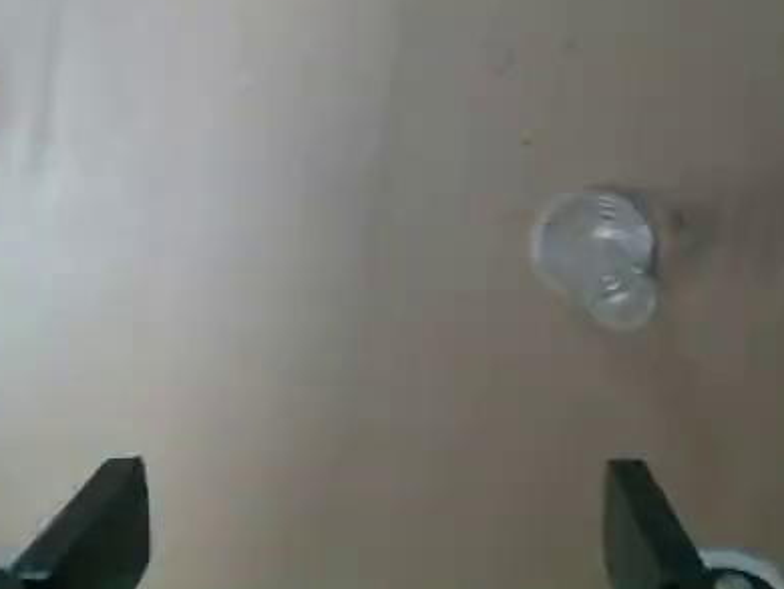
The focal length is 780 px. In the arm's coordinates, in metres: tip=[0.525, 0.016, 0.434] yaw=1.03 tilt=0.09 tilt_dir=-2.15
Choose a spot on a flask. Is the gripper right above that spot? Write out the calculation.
Flask: pixel (600, 254)
Where the gripper would land: (468, 203)
Error right in the picture: about 0.097 m
Error up in the picture: about -0.036 m
Picture right, in the arm's axes = (cos(yaw), sin(yaw)) = (cos(1.03), sin(1.03)) = (0.515, 0.857)
Picture up, in the arm's axes = (-sin(yaw), cos(yaw)) = (-0.857, 0.515)
Move = error right * picture right + error up * picture up = 0.097 * (0.515, 0.857) + (-0.036) * (-0.857, 0.515) = (0.081, 0.065) m
New position = tip + move = (0.525, 0.016) + (0.081, 0.065) = (0.606, 0.081) m
Length of the move = sqrt(0.081^2 + 0.065^2) = 0.104 m
Lined up (within 0.02 m)? 0.104 >= 0.02, so no
